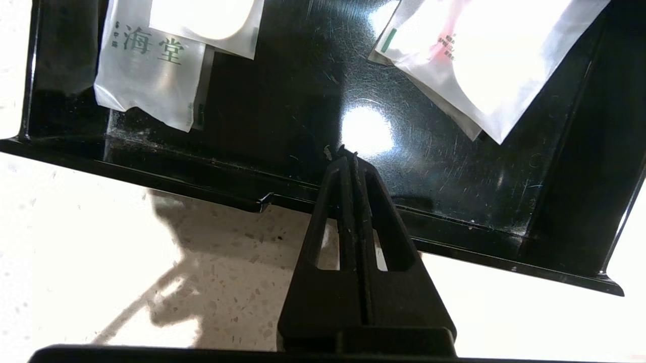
### From this vantage point, how far off is the spot at pixel x=623, y=46?
About 12.6 cm from the camera.

### I'm wondering how far the spot at pixel x=499, y=333 is from the spot at pixel x=350, y=288.
Roughly 13.7 cm.

### Find the distance between the drawer @ x=283, y=91 and the spot at pixel x=549, y=215.
Roughly 12.7 cm.

